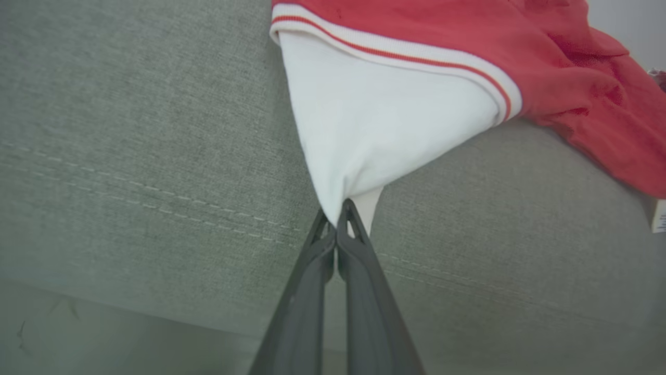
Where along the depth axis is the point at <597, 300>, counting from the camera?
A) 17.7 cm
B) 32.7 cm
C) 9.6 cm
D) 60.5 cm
A

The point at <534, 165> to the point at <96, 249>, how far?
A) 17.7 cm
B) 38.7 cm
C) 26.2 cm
C

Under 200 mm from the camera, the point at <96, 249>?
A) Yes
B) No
A

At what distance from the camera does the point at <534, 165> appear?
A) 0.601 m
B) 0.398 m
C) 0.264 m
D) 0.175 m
D

